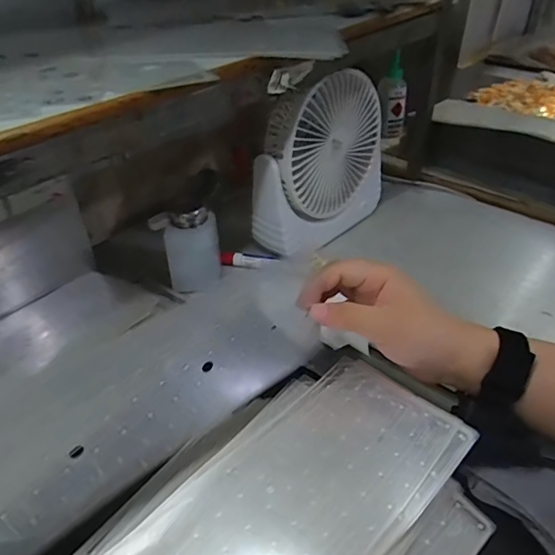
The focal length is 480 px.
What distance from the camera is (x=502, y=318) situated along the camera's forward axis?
0.521 metres

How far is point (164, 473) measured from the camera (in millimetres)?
370

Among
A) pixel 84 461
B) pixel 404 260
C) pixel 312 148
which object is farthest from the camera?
pixel 404 260

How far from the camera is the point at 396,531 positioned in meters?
0.307

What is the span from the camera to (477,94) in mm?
1180

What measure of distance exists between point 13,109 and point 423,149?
25.97 inches

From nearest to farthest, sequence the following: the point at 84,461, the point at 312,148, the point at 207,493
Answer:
the point at 84,461, the point at 207,493, the point at 312,148

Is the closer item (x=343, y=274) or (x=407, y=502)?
(x=407, y=502)

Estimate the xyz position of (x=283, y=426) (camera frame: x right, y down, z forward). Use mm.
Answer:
(5, 114, 365)

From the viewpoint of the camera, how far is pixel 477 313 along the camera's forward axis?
533 millimetres

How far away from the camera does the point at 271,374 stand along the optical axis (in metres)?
0.435

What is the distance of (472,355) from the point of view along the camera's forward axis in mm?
341

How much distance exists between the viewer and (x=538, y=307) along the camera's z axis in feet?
1.701

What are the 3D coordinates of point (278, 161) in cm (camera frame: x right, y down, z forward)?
(0.1, -12.4, 51.7)

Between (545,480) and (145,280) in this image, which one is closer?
(545,480)

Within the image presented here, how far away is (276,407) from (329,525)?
0.337 feet

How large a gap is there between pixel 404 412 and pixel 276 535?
0.130 metres

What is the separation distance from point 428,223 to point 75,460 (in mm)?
528

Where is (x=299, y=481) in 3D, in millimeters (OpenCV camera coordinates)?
(15, 142, 333)

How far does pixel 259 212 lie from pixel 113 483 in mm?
340

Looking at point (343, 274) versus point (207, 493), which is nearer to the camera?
point (207, 493)

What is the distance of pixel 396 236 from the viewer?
0.644m

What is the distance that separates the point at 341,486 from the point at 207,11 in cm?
62.6
